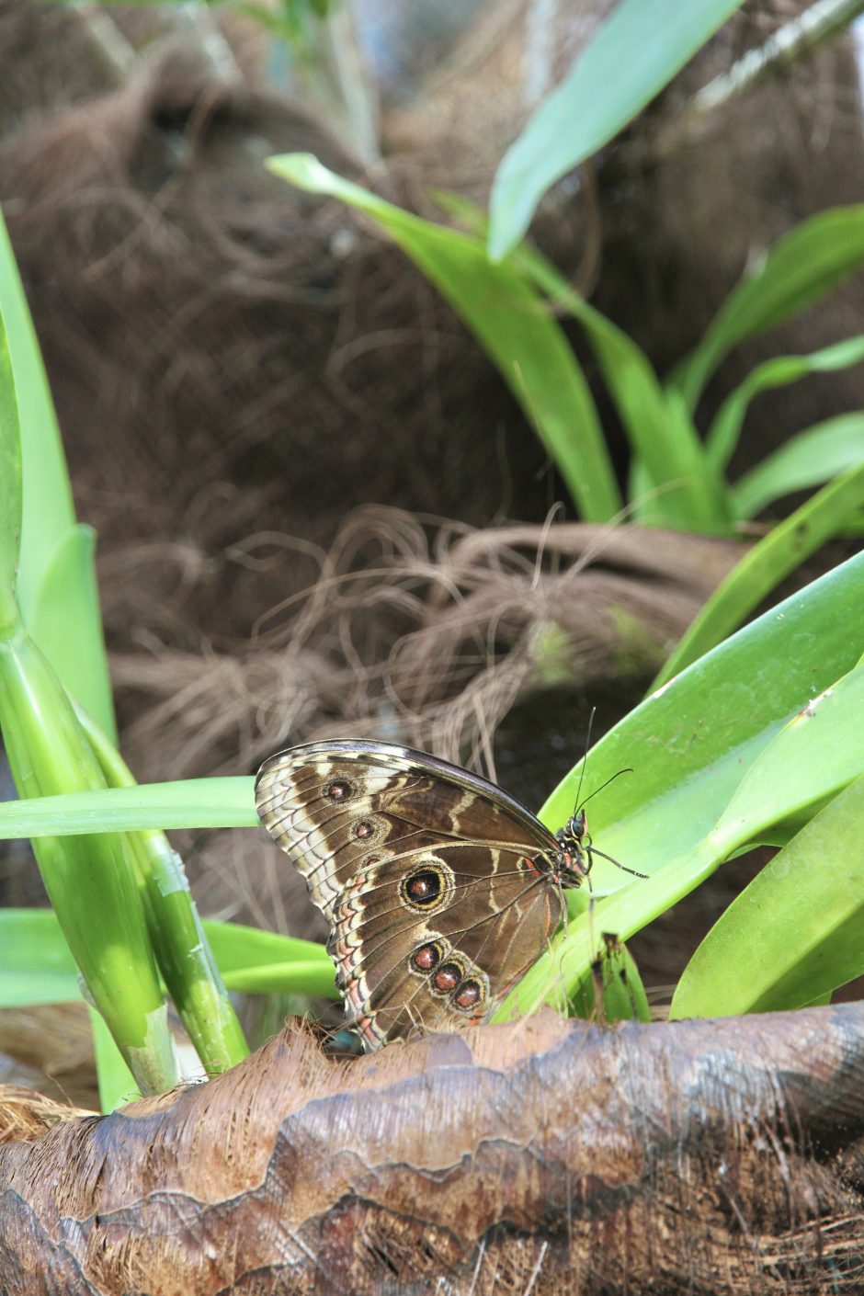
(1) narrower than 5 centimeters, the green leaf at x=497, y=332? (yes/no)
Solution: yes
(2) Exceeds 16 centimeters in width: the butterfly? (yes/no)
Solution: no
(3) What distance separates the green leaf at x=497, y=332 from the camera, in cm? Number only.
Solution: 54.8
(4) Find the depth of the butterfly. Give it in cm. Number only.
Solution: 33.5
